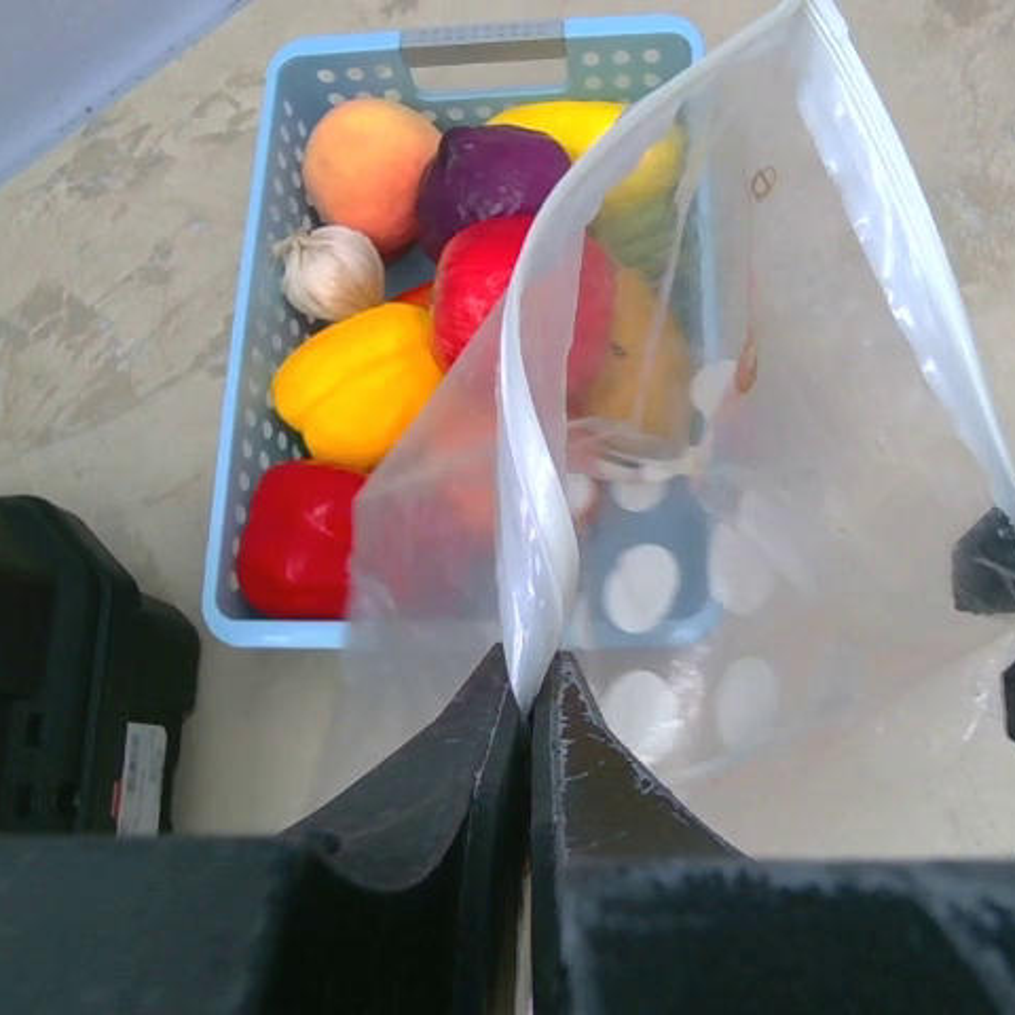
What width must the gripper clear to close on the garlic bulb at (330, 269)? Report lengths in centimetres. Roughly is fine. It measures about 5 centimetres.
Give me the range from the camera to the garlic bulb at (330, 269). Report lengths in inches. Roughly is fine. Close to 16 inches.
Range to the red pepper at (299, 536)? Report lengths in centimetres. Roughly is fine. Around 36 centimetres.
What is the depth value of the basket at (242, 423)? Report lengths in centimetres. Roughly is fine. Somewhere near 40 centimetres.
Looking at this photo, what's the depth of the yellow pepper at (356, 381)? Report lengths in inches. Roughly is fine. Maybe 16 inches.
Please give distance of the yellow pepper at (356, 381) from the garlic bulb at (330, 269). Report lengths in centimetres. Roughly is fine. I'd say 6 centimetres.
